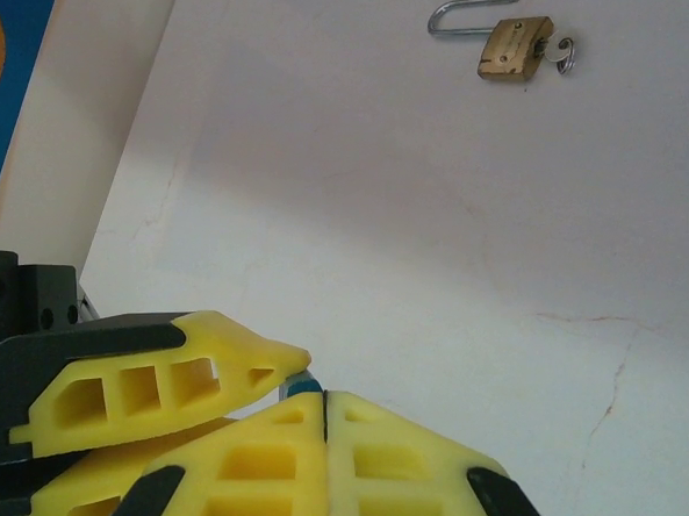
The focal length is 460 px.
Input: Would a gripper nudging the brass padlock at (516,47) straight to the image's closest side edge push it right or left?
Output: Right
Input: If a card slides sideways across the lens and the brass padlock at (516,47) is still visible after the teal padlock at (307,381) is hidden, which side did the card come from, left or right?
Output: Left
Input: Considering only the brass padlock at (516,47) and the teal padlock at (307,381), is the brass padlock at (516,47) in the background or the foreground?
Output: The background
